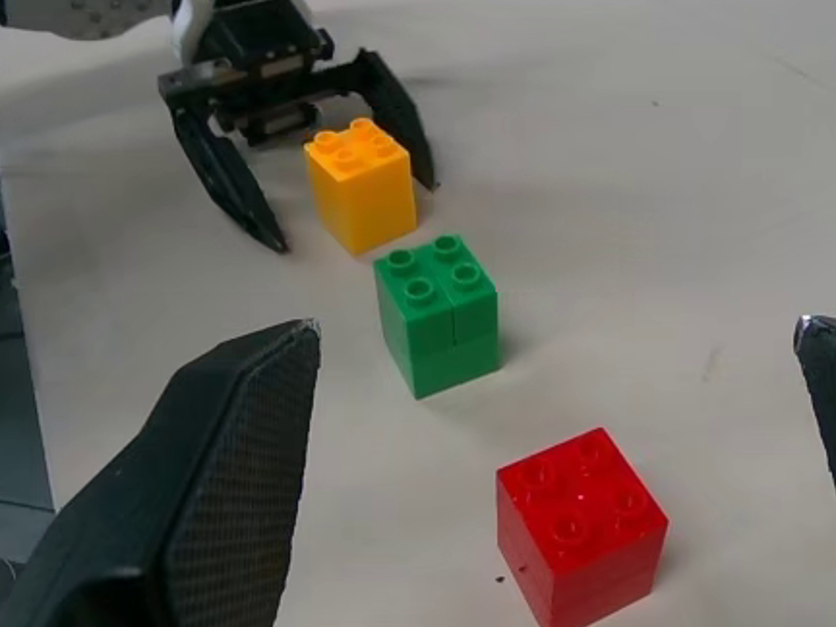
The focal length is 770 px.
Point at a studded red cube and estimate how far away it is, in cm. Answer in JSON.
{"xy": [583, 527], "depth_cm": 16.5}
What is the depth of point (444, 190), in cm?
32.6
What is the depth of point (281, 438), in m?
0.082
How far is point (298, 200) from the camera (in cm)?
32.3
